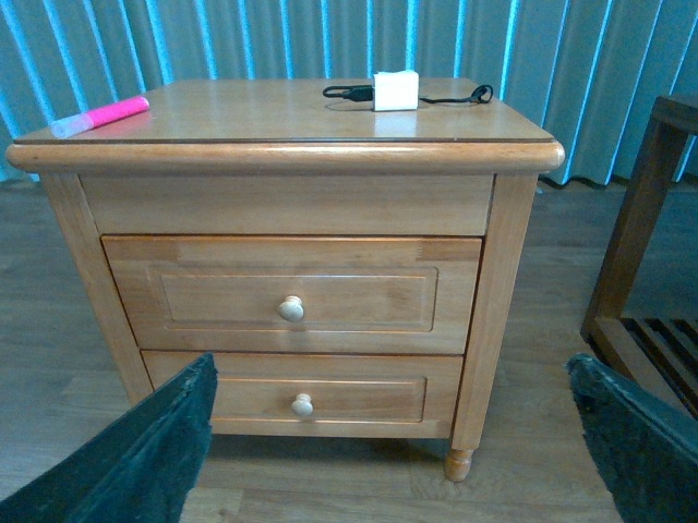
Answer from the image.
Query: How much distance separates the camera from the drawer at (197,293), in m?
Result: Approx. 0.456m
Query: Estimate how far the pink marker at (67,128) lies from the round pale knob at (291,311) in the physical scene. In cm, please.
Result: Approx. 26.2cm
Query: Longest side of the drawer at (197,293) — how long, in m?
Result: Approx. 0.368m
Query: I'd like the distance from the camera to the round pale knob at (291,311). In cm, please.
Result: Approx. 43.7cm
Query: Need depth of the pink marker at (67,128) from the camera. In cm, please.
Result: Approx. 38.3cm
